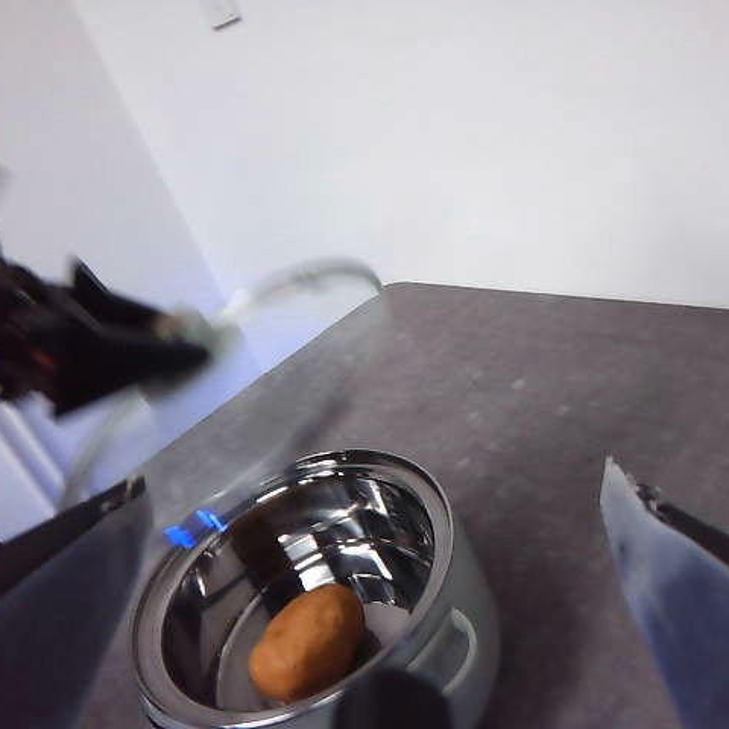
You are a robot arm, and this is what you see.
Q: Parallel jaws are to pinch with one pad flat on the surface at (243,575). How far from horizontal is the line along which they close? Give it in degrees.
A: roughly 6°
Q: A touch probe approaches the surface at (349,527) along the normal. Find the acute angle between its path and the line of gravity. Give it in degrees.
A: roughly 75°
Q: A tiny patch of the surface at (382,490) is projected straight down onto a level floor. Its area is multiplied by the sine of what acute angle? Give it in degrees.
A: roughly 16°
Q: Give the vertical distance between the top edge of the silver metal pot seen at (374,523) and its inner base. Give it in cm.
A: roughly 12.2 cm
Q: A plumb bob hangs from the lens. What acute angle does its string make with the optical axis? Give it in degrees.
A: roughly 62°
